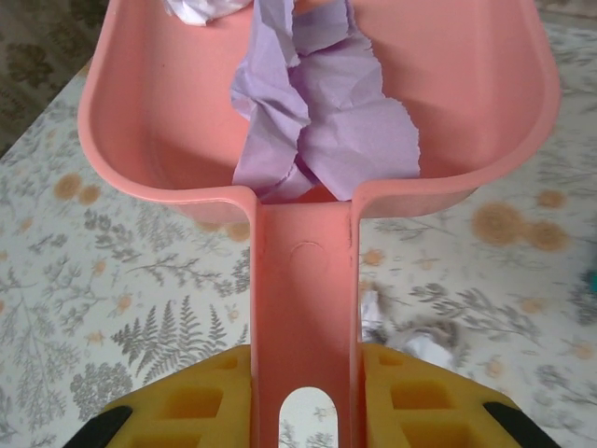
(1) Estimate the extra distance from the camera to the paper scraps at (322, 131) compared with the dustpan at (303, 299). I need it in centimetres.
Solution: 2.4 centimetres
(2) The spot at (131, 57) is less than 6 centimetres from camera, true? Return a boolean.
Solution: false
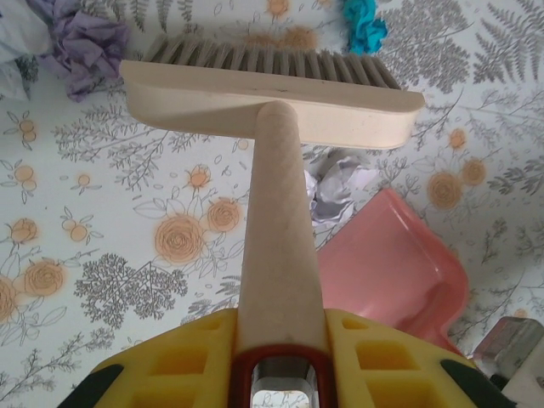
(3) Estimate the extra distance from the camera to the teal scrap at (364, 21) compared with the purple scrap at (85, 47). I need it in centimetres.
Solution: 3.8 centimetres
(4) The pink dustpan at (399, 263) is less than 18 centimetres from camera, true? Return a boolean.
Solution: false
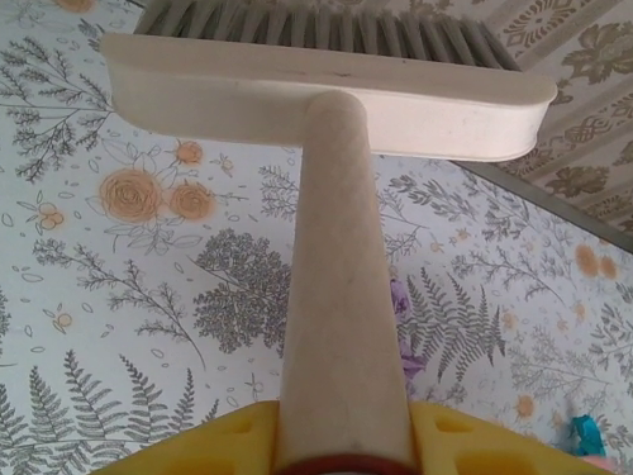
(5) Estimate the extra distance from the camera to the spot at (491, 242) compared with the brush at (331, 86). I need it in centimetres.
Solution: 34.9 centimetres
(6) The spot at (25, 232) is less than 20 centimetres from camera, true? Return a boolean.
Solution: false
